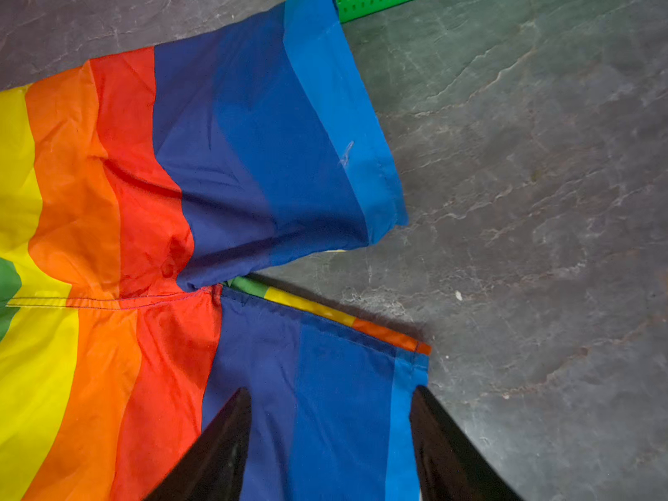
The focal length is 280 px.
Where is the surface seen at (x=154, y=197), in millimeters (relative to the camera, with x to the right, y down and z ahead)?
(-151, -42, 232)

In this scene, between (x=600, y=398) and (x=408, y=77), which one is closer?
(x=600, y=398)

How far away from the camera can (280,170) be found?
210 mm

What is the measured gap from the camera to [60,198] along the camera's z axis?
251mm

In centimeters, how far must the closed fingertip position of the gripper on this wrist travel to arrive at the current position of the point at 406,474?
11.9

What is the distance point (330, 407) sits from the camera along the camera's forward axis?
0.192 meters

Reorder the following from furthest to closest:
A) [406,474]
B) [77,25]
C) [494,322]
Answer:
[77,25], [494,322], [406,474]

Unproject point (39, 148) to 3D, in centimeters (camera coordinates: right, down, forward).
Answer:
(-27.6, -9.0, 25.3)

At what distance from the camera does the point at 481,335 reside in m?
0.196

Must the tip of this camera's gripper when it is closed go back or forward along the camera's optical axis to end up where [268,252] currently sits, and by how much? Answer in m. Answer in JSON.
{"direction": "forward", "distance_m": 0.097}

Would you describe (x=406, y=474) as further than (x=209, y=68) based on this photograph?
No

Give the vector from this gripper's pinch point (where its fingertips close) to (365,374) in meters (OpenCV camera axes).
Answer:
(0.024, 0.027, 0.089)

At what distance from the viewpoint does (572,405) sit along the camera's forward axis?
182 millimetres

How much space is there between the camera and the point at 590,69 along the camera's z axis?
0.691 ft

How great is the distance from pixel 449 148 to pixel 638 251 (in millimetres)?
136

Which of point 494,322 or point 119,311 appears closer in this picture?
point 494,322

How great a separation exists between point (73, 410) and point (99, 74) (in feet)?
0.919

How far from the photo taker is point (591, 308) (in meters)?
0.188

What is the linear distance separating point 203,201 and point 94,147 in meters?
0.130

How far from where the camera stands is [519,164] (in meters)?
0.209

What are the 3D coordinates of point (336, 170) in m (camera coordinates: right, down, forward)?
(0.002, -0.054, 0.200)

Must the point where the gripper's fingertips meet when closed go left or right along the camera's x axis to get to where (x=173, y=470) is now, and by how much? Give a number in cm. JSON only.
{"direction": "left", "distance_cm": 3.2}

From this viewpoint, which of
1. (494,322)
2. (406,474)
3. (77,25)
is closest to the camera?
(406,474)

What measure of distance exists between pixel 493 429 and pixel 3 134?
1.546 feet

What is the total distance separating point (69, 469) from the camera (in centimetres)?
21.4

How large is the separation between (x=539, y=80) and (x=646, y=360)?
7.52 inches

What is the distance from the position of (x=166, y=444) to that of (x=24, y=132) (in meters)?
0.296
